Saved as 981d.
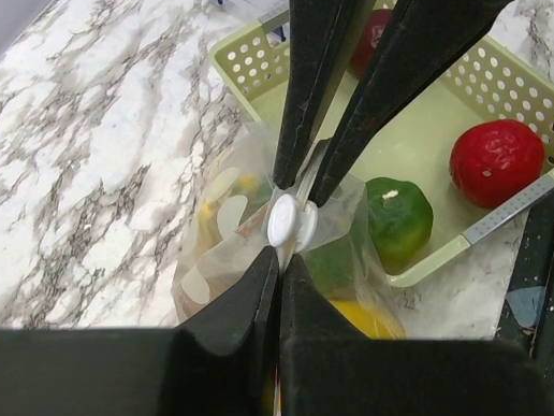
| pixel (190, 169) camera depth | 457 mm. |
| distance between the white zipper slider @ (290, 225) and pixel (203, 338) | 52 mm. |
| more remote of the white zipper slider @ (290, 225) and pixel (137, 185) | Pixel (137, 185). |
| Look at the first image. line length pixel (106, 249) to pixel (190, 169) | 118 mm. |
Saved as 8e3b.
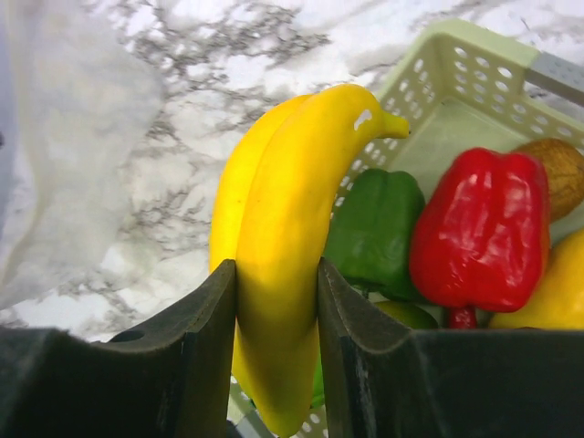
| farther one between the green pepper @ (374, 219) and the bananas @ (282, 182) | The green pepper. |
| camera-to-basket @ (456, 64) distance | 233 mm. |
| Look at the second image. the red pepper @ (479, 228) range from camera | 182 mm. |
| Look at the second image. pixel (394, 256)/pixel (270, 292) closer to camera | Pixel (270, 292). |
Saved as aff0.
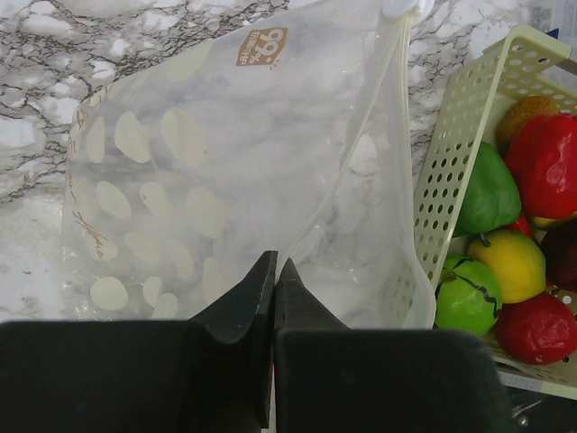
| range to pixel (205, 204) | 321 mm. |
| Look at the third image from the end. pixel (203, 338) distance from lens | 74 mm. |
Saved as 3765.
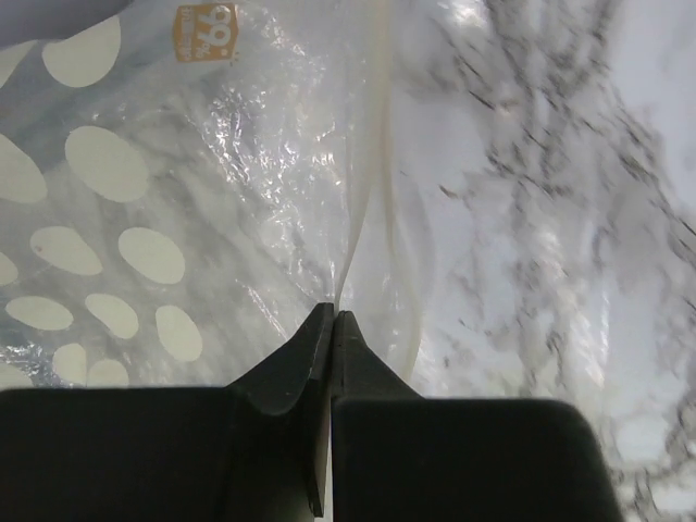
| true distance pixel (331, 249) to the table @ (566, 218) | 107 mm. |
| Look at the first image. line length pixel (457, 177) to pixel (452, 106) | 118 mm. |
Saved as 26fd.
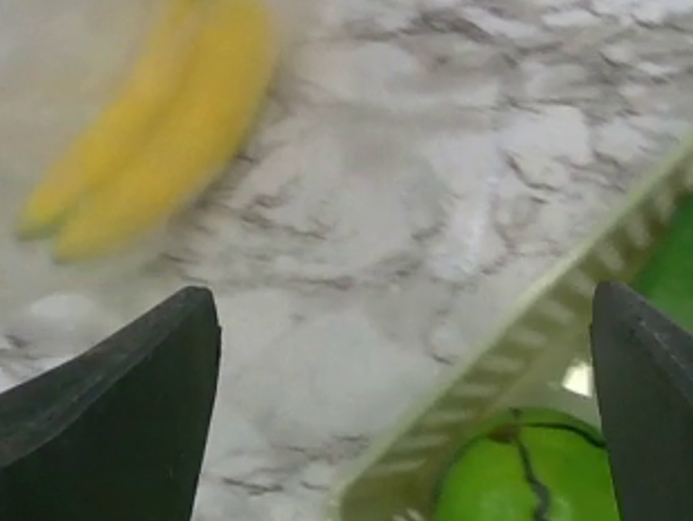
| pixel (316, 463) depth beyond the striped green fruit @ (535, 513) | 119 mm. |
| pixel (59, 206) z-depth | 434 mm. |
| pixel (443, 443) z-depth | 356 mm. |
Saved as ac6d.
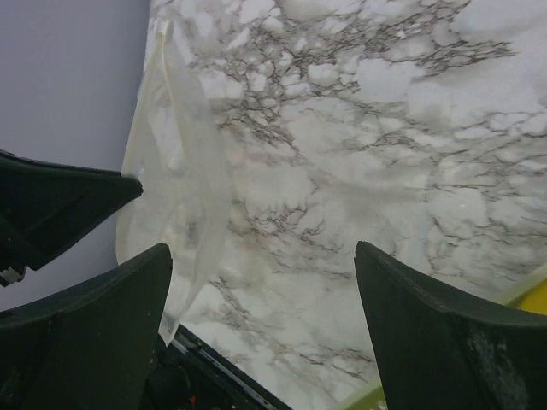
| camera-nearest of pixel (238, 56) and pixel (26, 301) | Pixel (238, 56). |
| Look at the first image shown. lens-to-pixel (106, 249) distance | 431 mm. |
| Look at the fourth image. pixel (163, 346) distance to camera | 270 mm. |
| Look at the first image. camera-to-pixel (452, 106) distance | 425 mm. |
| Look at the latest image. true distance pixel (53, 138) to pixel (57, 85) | 86 mm. |
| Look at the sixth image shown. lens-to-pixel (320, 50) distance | 347 mm. |
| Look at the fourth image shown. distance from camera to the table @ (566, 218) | 180 mm. |
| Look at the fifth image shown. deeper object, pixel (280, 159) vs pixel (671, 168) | Pixel (280, 159). |
